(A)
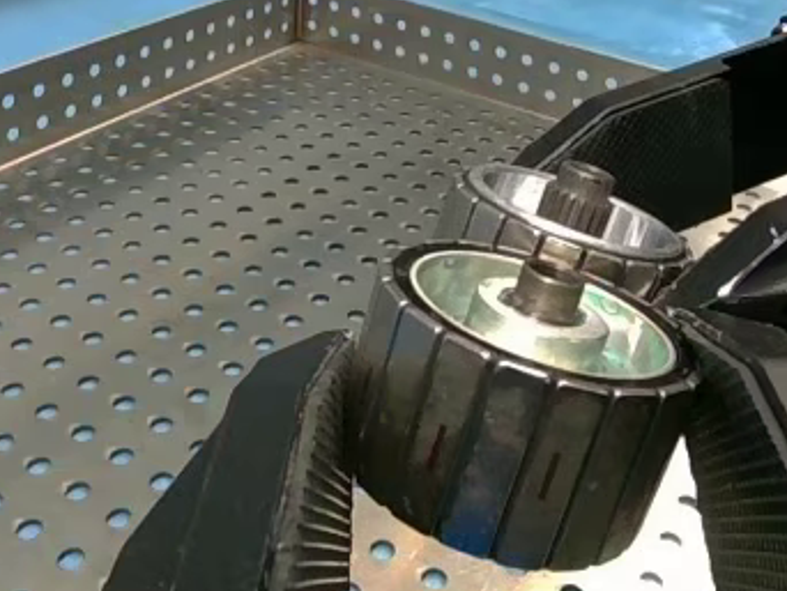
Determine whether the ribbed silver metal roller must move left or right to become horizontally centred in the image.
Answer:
left
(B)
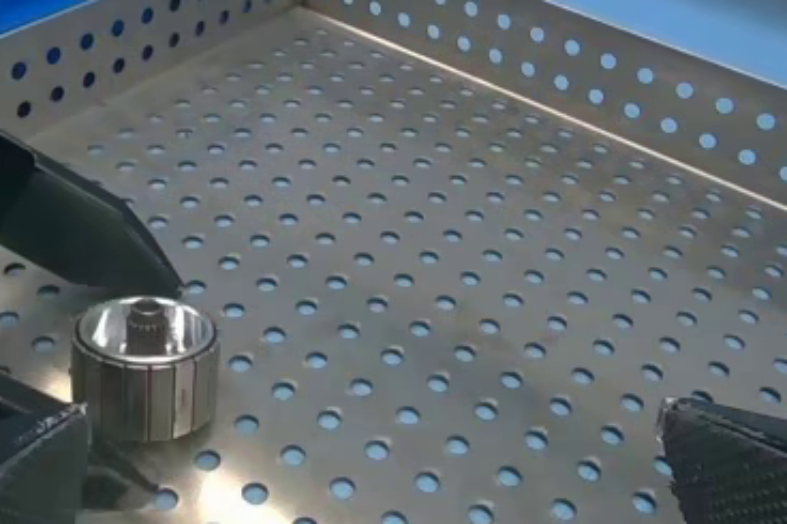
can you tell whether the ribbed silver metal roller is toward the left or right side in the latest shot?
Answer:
left
